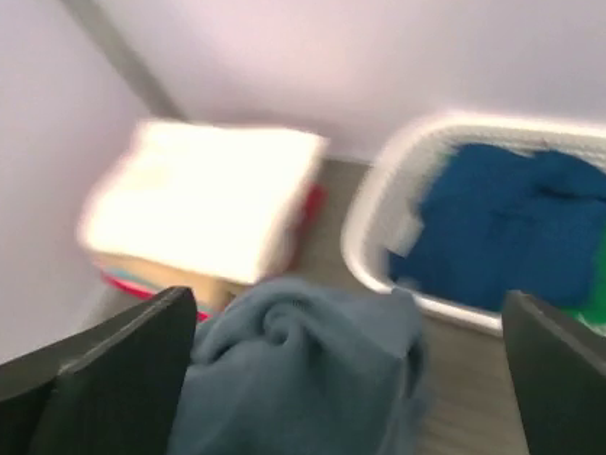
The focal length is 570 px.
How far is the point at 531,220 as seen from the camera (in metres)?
0.529

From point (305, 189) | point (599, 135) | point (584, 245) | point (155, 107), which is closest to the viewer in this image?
point (584, 245)

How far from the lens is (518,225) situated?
53.2 centimetres

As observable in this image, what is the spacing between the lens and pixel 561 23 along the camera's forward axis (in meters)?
0.480

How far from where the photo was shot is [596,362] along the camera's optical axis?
90 millimetres

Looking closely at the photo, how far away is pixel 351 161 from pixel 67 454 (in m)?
0.721

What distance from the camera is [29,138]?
2.450ft

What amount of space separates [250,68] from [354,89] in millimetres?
151

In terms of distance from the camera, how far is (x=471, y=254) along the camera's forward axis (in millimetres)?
538

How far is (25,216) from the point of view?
0.762 meters

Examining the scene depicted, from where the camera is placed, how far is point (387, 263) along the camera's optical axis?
597 mm

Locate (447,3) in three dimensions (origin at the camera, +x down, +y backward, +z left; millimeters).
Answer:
(-209, -521, -135)

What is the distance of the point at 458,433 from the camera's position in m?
0.535

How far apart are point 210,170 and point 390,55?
255 millimetres

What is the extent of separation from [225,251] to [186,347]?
1.582ft

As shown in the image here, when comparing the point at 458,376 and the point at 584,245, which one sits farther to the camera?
the point at 458,376

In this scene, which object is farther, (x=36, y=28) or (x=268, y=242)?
(x=36, y=28)

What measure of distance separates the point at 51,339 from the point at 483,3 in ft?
2.334

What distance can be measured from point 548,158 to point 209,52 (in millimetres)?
452

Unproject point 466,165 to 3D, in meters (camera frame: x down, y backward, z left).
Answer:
(-0.065, -0.586, -0.172)

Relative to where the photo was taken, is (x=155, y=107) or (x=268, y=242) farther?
(x=155, y=107)

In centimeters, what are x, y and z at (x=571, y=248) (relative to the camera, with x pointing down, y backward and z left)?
(1.9, -50.1, -24.7)

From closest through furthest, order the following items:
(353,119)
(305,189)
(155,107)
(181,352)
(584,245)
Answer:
(181,352), (584,245), (305,189), (353,119), (155,107)
